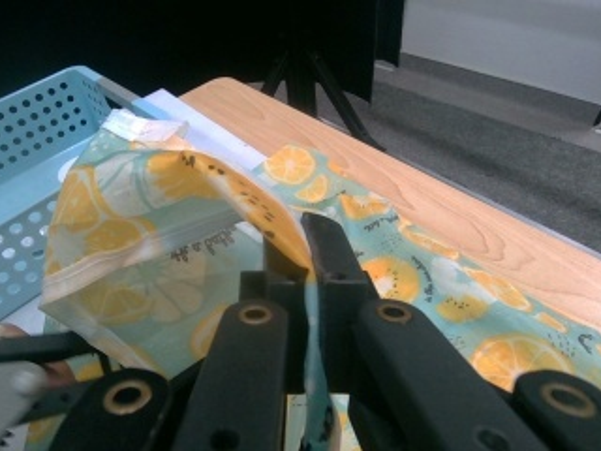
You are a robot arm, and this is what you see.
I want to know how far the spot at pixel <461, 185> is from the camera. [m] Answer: about 1.261 m
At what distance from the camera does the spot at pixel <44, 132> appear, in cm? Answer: about 43.4 cm
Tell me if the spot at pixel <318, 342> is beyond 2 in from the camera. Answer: yes
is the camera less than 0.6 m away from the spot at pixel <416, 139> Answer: no
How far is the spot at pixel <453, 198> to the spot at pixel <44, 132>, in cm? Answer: about 43.7 cm
